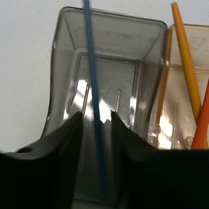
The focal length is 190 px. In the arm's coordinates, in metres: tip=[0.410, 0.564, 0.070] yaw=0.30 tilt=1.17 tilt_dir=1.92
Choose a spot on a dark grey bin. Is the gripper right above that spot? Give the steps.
Dark grey bin: at (109, 34)
Going straight down, the gripper lands at: (102, 123)
Error right in the image ≈ 0.010 m
Error up in the image ≈ 0.074 m
Image right, in the arm's axes = (cos(yaw), sin(yaw)) = (cos(0.30), sin(0.30)) = (0.955, 0.296)
Image up, in the arm's axes = (-sin(yaw), cos(yaw)) = (-0.296, 0.955)
Move = error right × image right + error up × image up = 0.010 × (0.955, 0.296) + 0.074 × (-0.296, 0.955) = (-0.012, 0.074) m
Goal = tip + move = (0.410, 0.564) + (-0.012, 0.074) = (0.398, 0.638) m
Distance to move = √((-0.012)² + 0.074²) = 0.075 m
Lined up (within 0.02 m)? 0.075 ≥ 0.02, so no
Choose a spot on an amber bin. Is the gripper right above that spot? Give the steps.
Amber bin: at (201, 26)
Going straight down, the gripper lands at: (102, 123)
Error right in the image ≈ 0.081 m
Error up in the image ≈ 0.063 m
Image right, in the arm's axes = (cos(yaw), sin(yaw)) = (cos(0.30), sin(0.30)) = (0.955, 0.296)
Image up, in the arm's axes = (-sin(yaw), cos(yaw)) = (-0.296, 0.955)
Move = error right × image right + error up × image up = 0.081 × (0.955, 0.296) + 0.063 × (-0.296, 0.955) = (0.059, 0.084) m
Goal = tip + move = (0.410, 0.564) + (0.059, 0.084) = (0.469, 0.648) m
Distance to move = √(0.059² + 0.084²) = 0.103 m
Lined up (within 0.02 m)? 0.103 ≥ 0.02, so no
